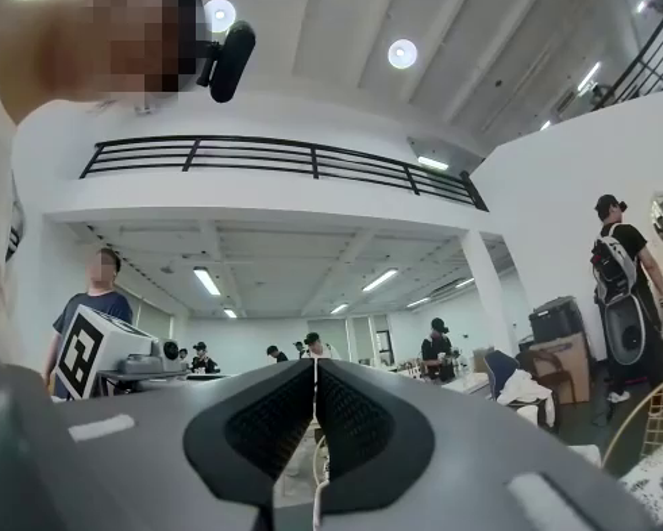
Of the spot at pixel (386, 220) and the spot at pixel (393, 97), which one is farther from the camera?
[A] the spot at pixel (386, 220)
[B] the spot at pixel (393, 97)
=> [B] the spot at pixel (393, 97)
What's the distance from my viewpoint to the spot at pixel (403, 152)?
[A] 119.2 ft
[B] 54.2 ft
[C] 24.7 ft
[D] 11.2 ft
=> [D] 11.2 ft
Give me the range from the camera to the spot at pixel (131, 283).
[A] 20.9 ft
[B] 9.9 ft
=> [B] 9.9 ft
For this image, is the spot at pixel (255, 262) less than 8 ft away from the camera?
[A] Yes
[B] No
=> [B] No
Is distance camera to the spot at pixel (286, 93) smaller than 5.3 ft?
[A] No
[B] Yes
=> [A] No
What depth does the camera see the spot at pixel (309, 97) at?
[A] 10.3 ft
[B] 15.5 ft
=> [A] 10.3 ft
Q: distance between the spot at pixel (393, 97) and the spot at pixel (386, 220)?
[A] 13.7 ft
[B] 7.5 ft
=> [A] 13.7 ft
